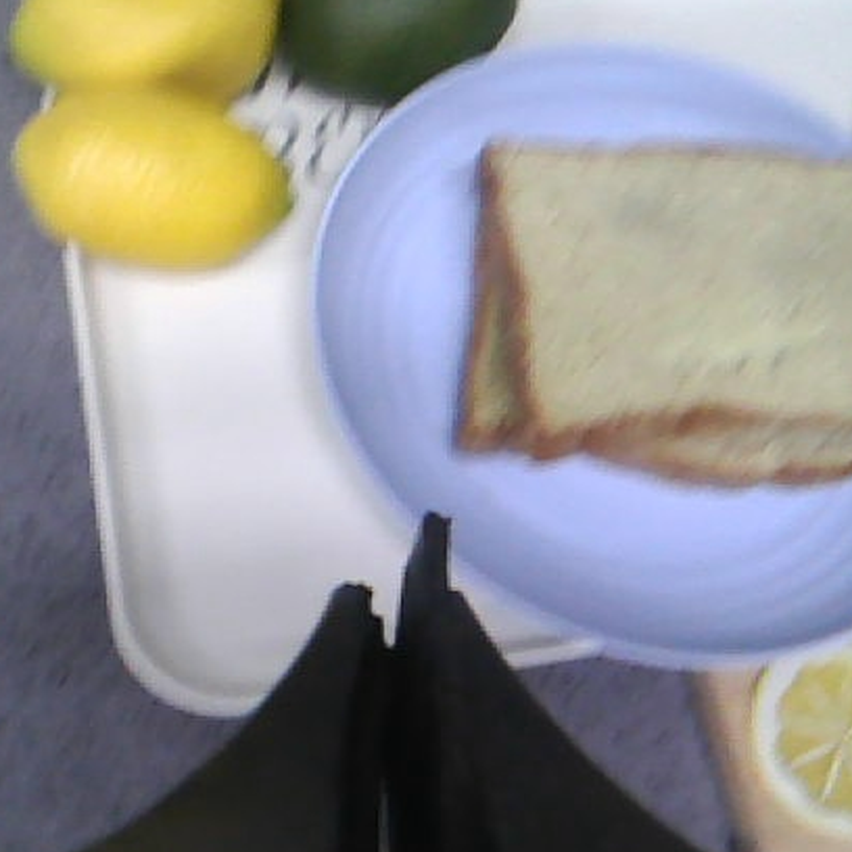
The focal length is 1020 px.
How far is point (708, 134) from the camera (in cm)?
36.6
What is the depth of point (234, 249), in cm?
30.7
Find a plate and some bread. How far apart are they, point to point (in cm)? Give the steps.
Plate: pixel (683, 575), depth ≈ 32.0 cm
Bread: pixel (683, 293), depth ≈ 29.8 cm
Gap across the image ≈ 8.5 cm
Depth gap = 32.0 - 29.8 = 2.2 cm
Distance = √(gap across the image² + depth gap²) = √(8.5² + 2.2²) = 8.8 cm
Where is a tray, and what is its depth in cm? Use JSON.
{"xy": [237, 502], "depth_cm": 32.0}
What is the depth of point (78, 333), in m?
0.316
